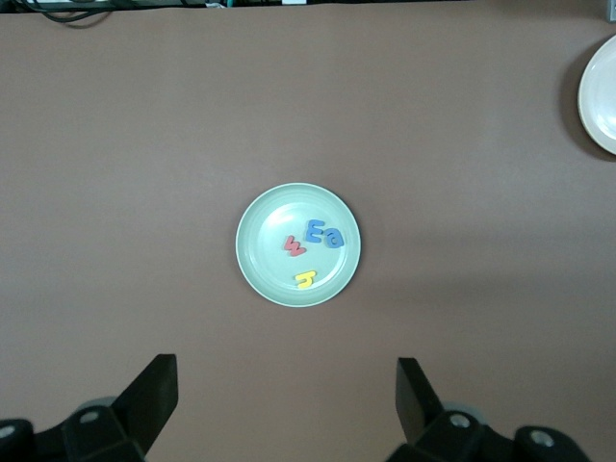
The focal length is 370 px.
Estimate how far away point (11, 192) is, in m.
0.636
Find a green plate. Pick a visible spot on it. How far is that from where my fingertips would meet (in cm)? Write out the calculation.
Where the fingertips would meet: pixel (287, 376), depth ~ 16.4 cm
Green plate: pixel (298, 243), depth ~ 61.8 cm
Ahead = object depth - fingertip depth = 61.8 - 16.4 = 45.4 cm
Right of the fingertips ~ -1.0 cm
Down from the fingertips ~ -4.9 cm
Straight-line distance = sqrt(ahead**2 + right**2 + down**2) = sqrt(45.4**2 + (-1.0)**2 + (-4.9)**2) = 45.7 cm
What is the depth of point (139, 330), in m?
0.644
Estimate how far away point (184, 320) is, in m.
0.640
